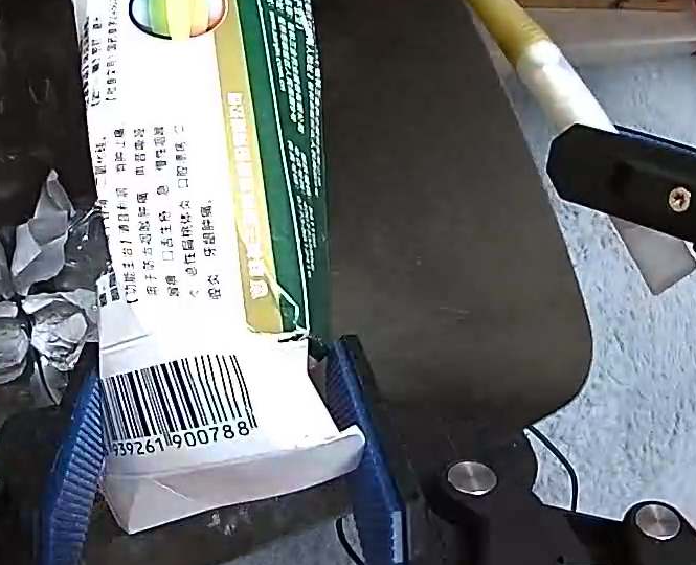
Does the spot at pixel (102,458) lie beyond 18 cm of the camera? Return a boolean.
False
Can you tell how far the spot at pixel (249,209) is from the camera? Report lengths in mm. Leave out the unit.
112
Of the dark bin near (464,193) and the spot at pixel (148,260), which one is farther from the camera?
dark bin near (464,193)
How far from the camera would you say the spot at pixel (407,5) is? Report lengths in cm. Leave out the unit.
22.2
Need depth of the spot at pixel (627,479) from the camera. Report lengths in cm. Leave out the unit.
55.2
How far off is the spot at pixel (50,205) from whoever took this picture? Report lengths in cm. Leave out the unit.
15.1
